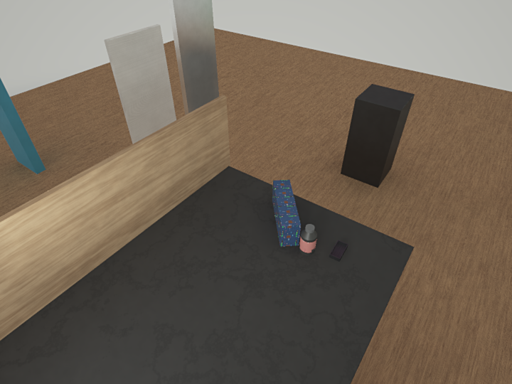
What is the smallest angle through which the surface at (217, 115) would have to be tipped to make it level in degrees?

90 deg

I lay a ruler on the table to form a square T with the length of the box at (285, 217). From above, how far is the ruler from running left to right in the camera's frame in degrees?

4 deg

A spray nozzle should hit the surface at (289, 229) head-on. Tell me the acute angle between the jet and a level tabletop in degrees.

2 deg

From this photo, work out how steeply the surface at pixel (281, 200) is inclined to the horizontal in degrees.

0 deg

